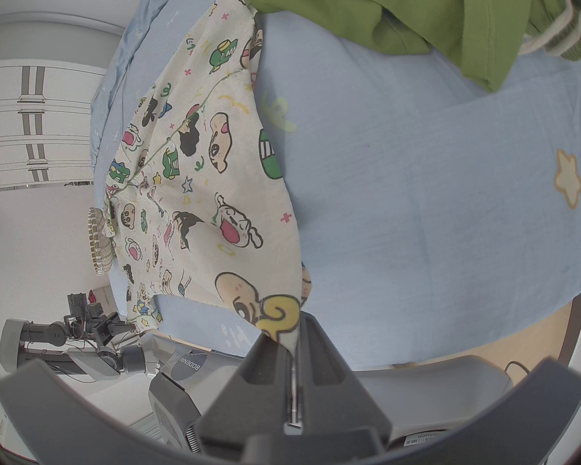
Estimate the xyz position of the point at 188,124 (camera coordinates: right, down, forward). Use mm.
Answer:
(-116, -121, 173)

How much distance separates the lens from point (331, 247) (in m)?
0.13

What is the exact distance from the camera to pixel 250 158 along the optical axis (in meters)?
0.14

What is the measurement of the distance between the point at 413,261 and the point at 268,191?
0.368 ft

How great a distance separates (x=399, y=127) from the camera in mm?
93

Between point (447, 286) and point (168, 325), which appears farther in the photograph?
point (168, 325)

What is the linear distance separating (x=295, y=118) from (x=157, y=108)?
23.1 centimetres

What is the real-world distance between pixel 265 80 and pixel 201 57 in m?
0.10

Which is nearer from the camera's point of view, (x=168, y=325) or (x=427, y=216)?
(x=427, y=216)

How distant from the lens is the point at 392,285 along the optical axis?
113 mm

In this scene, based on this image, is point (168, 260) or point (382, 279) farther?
point (168, 260)

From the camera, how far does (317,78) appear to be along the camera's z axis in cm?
11.0

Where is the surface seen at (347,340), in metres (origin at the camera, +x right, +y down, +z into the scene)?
(0.046, 0.088, 0.135)

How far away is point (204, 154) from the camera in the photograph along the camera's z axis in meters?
0.17

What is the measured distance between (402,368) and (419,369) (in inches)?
0.57

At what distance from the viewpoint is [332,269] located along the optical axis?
0.13 meters

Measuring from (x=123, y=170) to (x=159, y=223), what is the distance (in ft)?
0.46

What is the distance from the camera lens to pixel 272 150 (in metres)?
0.13

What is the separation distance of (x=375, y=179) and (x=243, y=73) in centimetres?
13.5

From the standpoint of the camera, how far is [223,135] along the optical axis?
13.7 cm

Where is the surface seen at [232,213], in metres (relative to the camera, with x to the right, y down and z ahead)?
(-0.048, -0.016, 0.148)

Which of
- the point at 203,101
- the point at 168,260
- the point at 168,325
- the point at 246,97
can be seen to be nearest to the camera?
the point at 246,97

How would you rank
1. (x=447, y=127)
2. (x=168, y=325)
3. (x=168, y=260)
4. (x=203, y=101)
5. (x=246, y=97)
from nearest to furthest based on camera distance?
(x=447, y=127) < (x=246, y=97) < (x=203, y=101) < (x=168, y=260) < (x=168, y=325)
